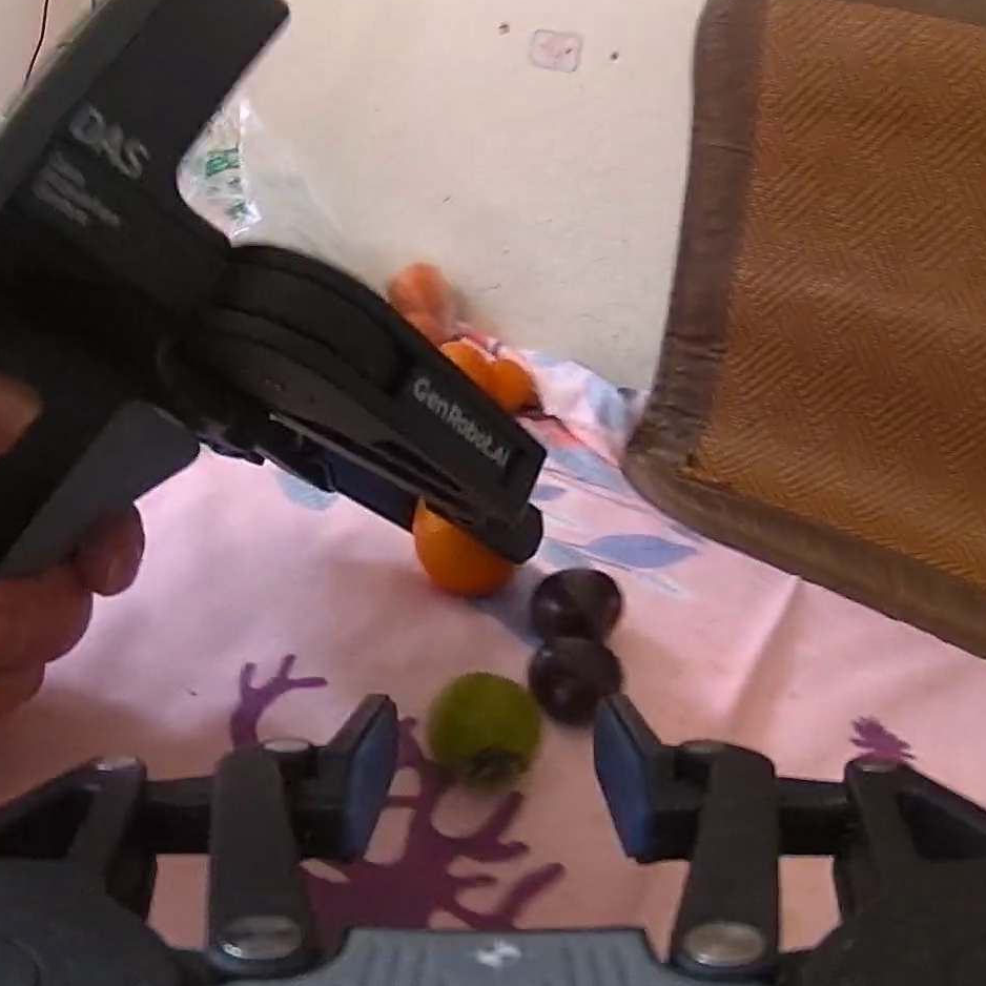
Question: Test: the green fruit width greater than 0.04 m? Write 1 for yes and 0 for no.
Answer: 0

